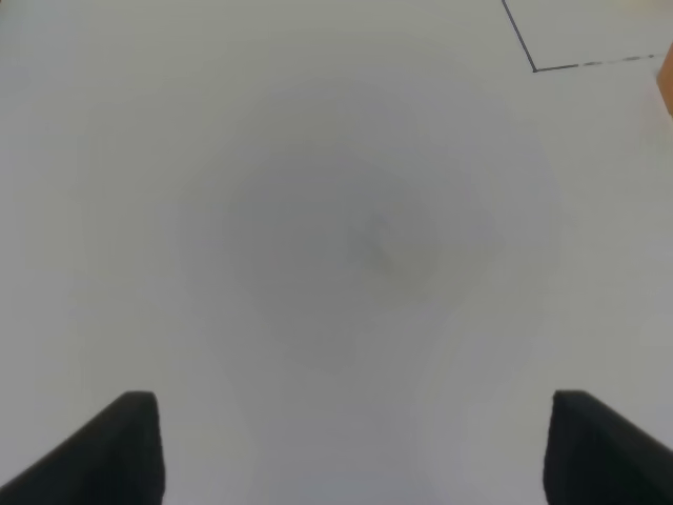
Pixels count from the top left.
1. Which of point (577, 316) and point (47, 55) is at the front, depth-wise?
point (577, 316)
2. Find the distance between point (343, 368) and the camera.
25.0 centimeters
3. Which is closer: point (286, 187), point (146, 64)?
point (286, 187)
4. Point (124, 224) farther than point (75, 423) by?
5.1 centimeters
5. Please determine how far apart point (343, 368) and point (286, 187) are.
9.5 centimeters
